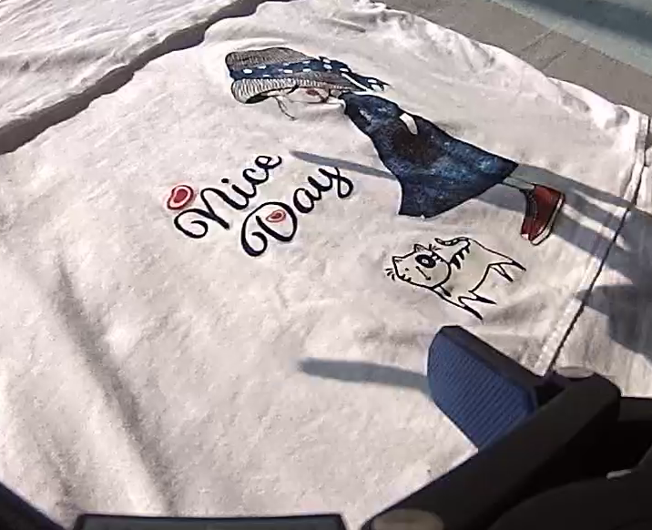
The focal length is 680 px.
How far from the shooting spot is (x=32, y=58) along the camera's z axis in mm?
331

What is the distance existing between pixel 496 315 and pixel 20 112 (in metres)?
0.237

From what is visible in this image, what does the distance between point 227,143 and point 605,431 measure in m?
0.247

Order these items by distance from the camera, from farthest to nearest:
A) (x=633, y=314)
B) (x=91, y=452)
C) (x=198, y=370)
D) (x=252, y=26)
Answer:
(x=252, y=26) > (x=633, y=314) > (x=198, y=370) > (x=91, y=452)

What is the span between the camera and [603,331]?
10.14 inches

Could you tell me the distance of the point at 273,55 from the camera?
366 mm

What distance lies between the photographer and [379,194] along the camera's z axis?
297mm

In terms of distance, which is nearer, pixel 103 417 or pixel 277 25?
pixel 103 417

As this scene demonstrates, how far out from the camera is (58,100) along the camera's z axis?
0.313m

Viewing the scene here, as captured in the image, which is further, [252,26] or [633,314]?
[252,26]

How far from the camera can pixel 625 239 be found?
0.972ft

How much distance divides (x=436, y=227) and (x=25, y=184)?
17.8cm

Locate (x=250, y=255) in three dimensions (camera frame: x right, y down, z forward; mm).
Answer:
(-29, -4, 259)

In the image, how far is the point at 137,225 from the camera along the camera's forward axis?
262 mm

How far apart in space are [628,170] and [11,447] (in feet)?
1.027

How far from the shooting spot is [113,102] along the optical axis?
0.320 meters

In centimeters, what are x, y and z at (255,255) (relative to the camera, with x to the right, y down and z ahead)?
(-2.7, -0.4, 25.9)

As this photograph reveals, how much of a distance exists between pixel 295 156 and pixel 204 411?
138 mm

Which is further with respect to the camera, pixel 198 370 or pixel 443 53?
pixel 443 53

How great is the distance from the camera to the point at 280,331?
0.772ft

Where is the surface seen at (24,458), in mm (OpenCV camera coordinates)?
(-88, 61, 185)

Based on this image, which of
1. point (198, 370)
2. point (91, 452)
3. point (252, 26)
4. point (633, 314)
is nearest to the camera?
point (91, 452)

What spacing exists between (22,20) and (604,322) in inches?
14.21
